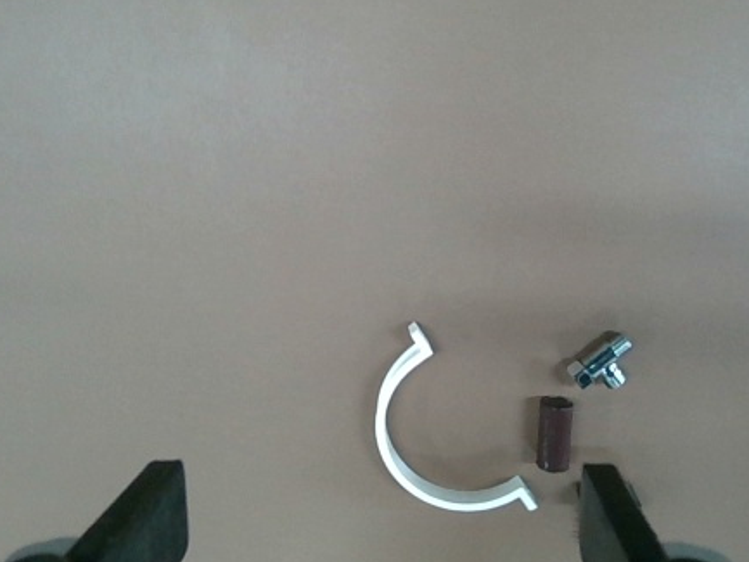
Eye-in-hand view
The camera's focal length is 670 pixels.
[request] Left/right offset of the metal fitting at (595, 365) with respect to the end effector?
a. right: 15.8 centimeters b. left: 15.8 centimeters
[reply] a. right: 15.8 centimeters
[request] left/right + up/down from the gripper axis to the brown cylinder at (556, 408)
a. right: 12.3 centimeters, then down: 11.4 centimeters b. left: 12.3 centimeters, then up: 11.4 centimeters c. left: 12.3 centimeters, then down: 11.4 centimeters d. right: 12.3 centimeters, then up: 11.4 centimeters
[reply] a. right: 12.3 centimeters, then down: 11.4 centimeters
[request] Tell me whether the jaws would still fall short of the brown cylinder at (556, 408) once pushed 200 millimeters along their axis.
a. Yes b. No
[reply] a. Yes
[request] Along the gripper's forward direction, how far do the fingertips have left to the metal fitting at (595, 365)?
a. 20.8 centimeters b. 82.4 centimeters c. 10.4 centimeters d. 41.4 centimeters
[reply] d. 41.4 centimeters
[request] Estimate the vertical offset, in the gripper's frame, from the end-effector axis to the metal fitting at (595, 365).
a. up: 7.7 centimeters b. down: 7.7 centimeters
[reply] b. down: 7.7 centimeters
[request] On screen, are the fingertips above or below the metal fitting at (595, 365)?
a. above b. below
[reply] b. below
